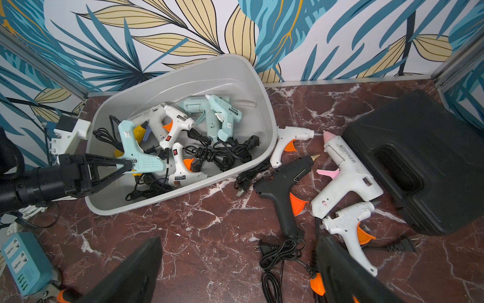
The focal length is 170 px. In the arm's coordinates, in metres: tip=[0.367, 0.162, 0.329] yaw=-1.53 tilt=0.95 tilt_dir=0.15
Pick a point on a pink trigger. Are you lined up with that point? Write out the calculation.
Pink trigger: pixel (330, 173)
Going straight down, the gripper lands at: (259, 244)
Offset right in the picture ~ 0.165 m
Offset up in the picture ~ 0.133 m
Picture right, in the arm's axes = (cos(yaw), sin(yaw)) = (cos(-1.53), sin(-1.53)) = (0.041, -0.999)
Picture up, in the arm's axes = (-sin(yaw), cos(yaw)) = (0.999, 0.041)
Move = offset right * picture right + offset up * picture up = 0.165 * (0.041, -0.999) + 0.133 * (0.999, 0.041) = (0.140, -0.159) m
New position = tip + move = (0.367, 0.162) + (0.140, -0.159) = (0.507, 0.003) m
Distance to move = sqrt(0.140**2 + (-0.159)**2) = 0.212 m
Lined up (within 0.02 m)? 0.212 >= 0.02, so no
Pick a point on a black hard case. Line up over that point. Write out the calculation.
Black hard case: pixel (418, 157)
Going straight down, the gripper lands at: (259, 244)
Offset right in the picture ~ 0.311 m
Offset up in the picture ~ 0.140 m
Picture right, in the arm's axes = (cos(yaw), sin(yaw)) = (cos(-1.53), sin(-1.53)) = (0.041, -0.999)
Picture up, in the arm's axes = (-sin(yaw), cos(yaw)) = (0.999, 0.041)
Move = offset right * picture right + offset up * picture up = 0.311 * (0.041, -0.999) + 0.140 * (0.999, 0.041) = (0.153, -0.305) m
New position = tip + move = (0.367, 0.162) + (0.153, -0.305) = (0.520, -0.143) m
Distance to move = sqrt(0.153**2 + (-0.305)**2) = 0.341 m
Already lined up (within 0.02 m)? 0.341 >= 0.02, so no
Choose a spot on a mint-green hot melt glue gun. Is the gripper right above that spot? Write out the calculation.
Mint-green hot melt glue gun: pixel (138, 155)
Going straight down, the gripper lands at: (259, 244)
Offset right in the picture ~ -0.258 m
Offset up in the picture ~ 0.162 m
Picture right, in the arm's axes = (cos(yaw), sin(yaw)) = (cos(-1.53), sin(-1.53)) = (0.041, -0.999)
Picture up, in the arm's axes = (-sin(yaw), cos(yaw)) = (0.999, 0.041)
Move = offset right * picture right + offset up * picture up = -0.258 * (0.041, -0.999) + 0.162 * (0.999, 0.041) = (0.151, 0.264) m
New position = tip + move = (0.367, 0.162) + (0.151, 0.264) = (0.518, 0.426) m
Distance to move = sqrt(0.151**2 + 0.264**2) = 0.304 m
Lined up (within 0.02 m)? 0.304 >= 0.02, so no
